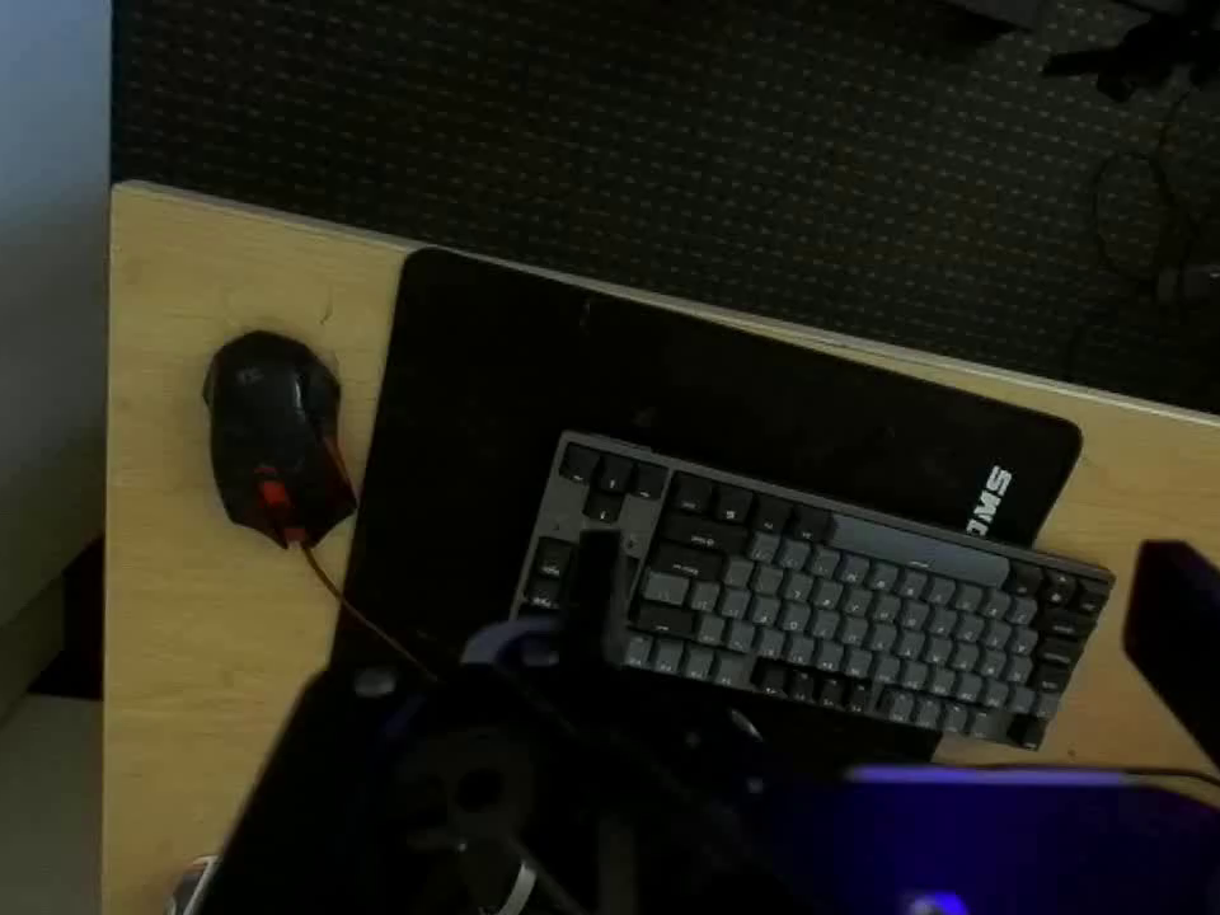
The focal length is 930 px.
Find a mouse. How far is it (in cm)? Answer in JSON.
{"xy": [277, 437], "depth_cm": 47.5}
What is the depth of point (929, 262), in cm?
136.0
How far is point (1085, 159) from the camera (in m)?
1.318
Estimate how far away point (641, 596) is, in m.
0.539
